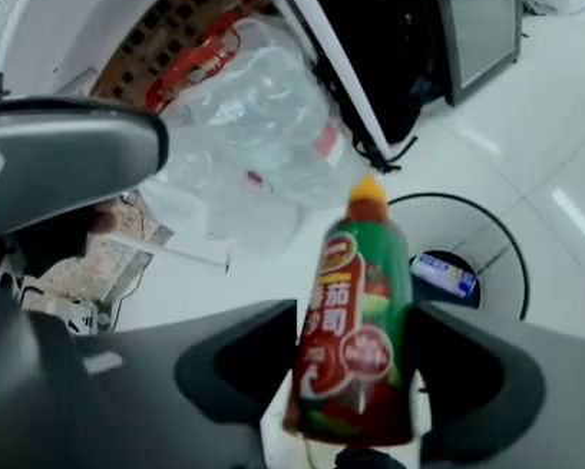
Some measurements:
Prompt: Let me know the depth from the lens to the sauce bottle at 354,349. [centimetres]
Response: It's about 7.2 cm away.

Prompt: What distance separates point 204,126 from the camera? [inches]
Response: 14.4 in from the camera.

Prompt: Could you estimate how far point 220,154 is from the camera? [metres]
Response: It's roughly 0.459 m from the lens.

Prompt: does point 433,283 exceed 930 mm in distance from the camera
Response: No.

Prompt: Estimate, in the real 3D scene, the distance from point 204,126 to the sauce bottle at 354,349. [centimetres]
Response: Somewhere around 41.6 cm.

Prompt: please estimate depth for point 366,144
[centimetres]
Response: Close to 51.0 cm.

